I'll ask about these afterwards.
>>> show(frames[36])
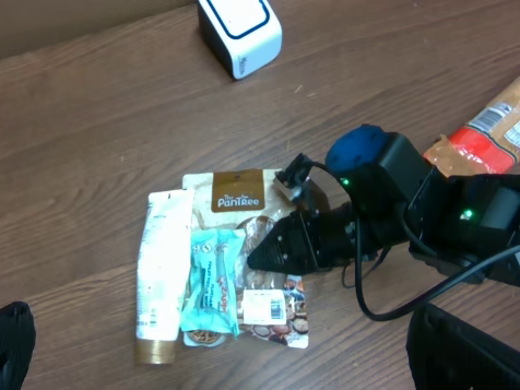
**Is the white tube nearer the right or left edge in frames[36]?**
left

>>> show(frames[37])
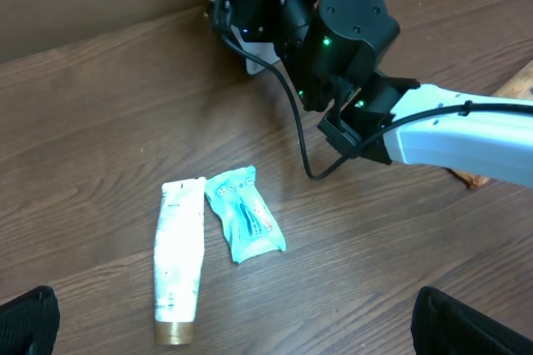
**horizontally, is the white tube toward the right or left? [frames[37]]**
left

